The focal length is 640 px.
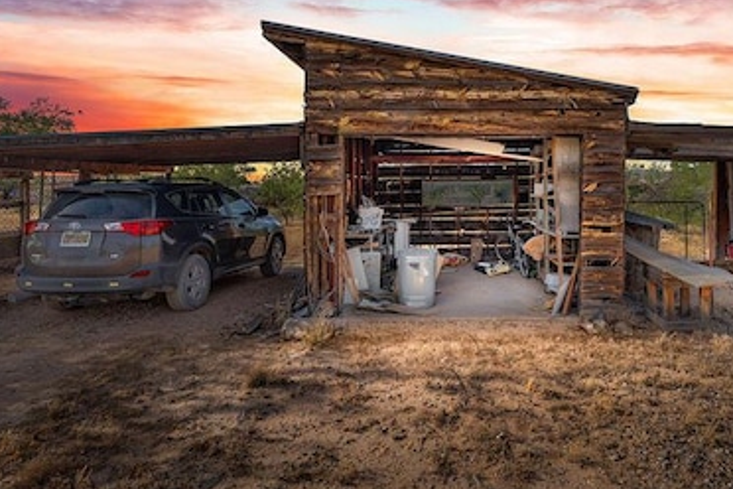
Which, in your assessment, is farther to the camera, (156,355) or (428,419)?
(156,355)

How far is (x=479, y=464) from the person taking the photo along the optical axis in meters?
4.88

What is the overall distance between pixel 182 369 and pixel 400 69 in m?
5.00

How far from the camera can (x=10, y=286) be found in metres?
14.0

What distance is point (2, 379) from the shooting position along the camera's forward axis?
7.69 metres

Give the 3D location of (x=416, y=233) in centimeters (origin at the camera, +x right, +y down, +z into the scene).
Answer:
(136, -30, 1675)

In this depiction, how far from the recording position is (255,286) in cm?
1270

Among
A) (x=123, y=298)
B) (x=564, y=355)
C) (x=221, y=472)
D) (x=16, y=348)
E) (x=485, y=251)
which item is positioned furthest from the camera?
(x=485, y=251)

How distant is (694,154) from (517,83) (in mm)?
6247

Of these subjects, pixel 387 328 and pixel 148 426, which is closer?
pixel 148 426

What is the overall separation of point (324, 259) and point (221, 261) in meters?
2.44

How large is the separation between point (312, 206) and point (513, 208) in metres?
8.23

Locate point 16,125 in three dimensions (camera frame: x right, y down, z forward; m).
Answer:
(-13.01, -4.61, 25.96)

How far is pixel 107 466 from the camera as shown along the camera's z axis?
17.2ft

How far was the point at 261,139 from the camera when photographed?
1049cm

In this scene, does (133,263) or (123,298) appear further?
(123,298)

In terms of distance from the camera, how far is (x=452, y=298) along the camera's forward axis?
35.2 ft

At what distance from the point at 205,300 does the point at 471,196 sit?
8322 millimetres

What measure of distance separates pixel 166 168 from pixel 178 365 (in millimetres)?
11442

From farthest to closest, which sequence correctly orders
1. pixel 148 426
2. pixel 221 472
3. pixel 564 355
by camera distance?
pixel 564 355
pixel 148 426
pixel 221 472

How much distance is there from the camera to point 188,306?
35.1 feet

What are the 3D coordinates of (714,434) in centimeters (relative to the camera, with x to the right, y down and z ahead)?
(290, 159, 513)

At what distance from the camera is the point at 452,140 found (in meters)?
9.94
